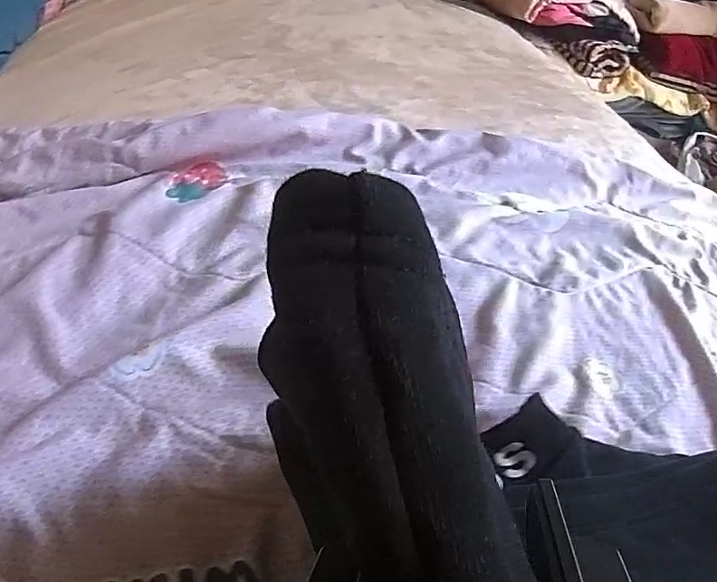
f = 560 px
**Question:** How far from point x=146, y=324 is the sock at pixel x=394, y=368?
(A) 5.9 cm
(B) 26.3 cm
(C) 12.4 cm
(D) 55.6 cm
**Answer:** B

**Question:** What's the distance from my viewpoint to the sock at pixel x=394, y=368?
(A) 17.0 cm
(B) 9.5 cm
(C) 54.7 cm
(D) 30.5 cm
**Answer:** B

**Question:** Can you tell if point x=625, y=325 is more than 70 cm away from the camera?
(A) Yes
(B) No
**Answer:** B

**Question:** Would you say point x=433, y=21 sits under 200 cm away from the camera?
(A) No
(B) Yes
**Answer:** B

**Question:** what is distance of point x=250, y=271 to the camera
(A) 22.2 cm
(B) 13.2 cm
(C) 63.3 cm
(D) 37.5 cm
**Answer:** D

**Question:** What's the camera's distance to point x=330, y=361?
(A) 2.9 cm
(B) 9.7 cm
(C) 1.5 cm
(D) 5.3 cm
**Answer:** B

